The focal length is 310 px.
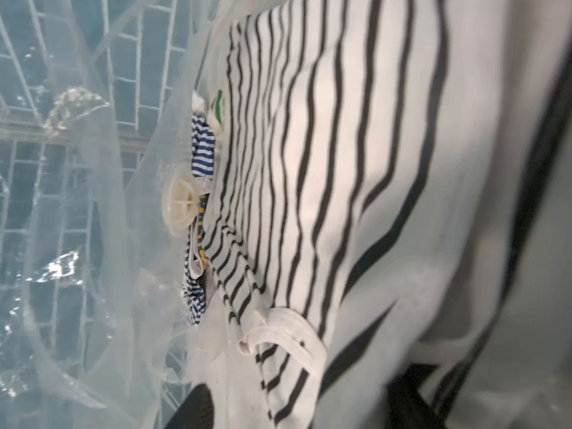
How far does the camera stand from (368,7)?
101 millimetres

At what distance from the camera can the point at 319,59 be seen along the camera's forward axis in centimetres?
12.8

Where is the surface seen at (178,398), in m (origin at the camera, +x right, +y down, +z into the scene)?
(-0.187, 0.303, 0.560)

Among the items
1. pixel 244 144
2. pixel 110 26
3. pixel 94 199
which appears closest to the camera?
pixel 244 144

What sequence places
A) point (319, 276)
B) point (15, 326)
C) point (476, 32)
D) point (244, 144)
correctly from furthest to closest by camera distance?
point (15, 326)
point (244, 144)
point (319, 276)
point (476, 32)

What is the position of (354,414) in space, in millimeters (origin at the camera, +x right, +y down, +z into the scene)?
(20, 55, 91)

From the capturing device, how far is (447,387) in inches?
3.34

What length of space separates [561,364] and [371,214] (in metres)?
0.058

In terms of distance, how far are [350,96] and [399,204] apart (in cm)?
4.3

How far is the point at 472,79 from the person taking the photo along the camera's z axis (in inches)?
2.80

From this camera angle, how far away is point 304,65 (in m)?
0.142

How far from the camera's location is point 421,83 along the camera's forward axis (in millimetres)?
84

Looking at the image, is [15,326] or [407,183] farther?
[15,326]

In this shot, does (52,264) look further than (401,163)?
Yes

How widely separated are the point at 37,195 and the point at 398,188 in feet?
2.328

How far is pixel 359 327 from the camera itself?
0.094 meters

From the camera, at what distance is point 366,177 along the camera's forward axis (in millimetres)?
109

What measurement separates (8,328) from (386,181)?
26.45 inches

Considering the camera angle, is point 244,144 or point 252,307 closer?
point 252,307

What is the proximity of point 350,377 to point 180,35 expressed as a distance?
1.752 feet

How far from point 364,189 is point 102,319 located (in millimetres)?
624

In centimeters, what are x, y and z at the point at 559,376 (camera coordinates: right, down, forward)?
(6.3, 3.5, 7.0)

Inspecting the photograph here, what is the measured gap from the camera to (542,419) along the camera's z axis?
0.238 ft
